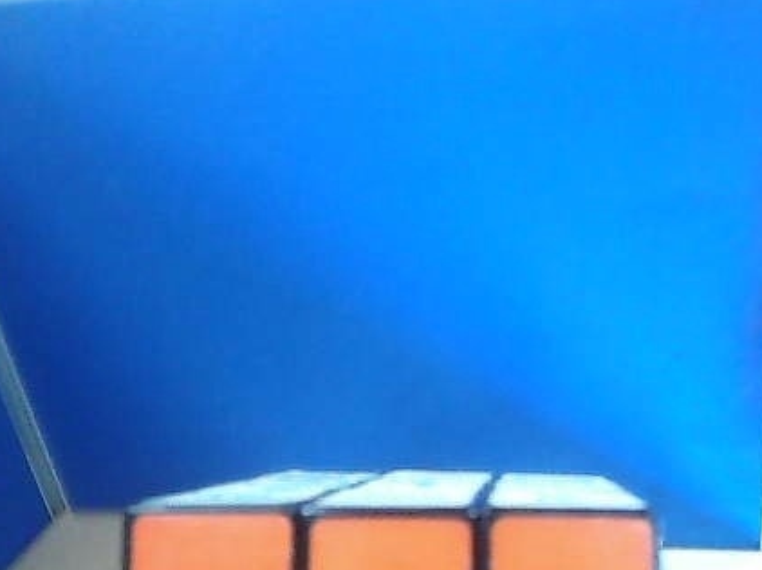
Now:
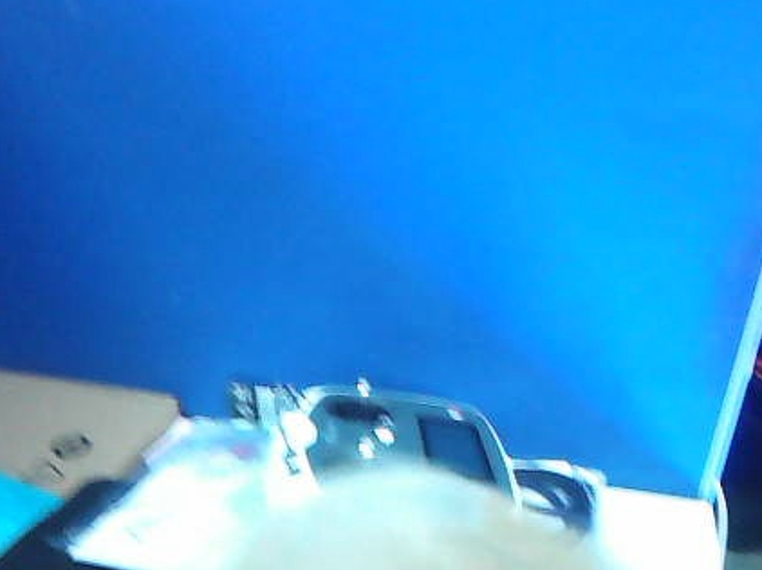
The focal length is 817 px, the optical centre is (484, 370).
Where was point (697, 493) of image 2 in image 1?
[758, 544]
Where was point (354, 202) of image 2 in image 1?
[384, 314]
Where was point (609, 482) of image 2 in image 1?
[667, 543]
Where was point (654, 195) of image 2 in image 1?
[662, 268]
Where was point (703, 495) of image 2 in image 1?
out of view
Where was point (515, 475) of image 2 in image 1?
hidden
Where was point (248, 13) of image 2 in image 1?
[267, 163]
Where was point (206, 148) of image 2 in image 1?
[245, 285]
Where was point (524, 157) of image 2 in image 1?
[534, 251]
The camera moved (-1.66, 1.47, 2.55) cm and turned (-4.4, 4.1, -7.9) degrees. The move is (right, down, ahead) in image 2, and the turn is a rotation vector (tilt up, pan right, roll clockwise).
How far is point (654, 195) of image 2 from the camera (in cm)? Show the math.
Same point in image 1: (662, 268)
Lens distortion: small
With the camera's turn undone = (662, 268) rotated by (4.4, -4.1, 7.9) degrees = (620, 227)
Disparity in x = 620 - 654 = -34 px
Pixels from centre = 620 - 484 = 136 px
Depth = (focal length × move right - pixels from centre × move ahead) / disparity = (817 × (-1.66) - 136 × 2.55) / (-34) = (-1356.22 - 346.8) / (-34) = -1703.02 / (-34) = 50.1 cm
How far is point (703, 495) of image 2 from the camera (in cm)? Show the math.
Same point in image 1: out of view, so can't triangulate
Estimated depth ≈ 62.4 cm
